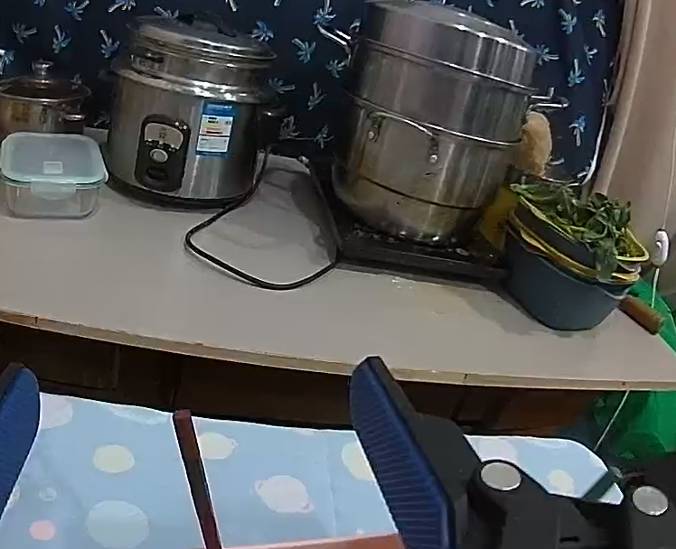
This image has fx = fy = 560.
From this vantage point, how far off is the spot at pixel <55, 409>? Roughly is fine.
~45cm
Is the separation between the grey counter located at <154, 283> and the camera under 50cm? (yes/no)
no
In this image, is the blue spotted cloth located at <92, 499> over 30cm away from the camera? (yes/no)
yes
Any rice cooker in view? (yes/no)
yes
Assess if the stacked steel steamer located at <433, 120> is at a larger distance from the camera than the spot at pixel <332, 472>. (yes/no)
yes
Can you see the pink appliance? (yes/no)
no
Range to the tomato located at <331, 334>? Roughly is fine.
not in the image
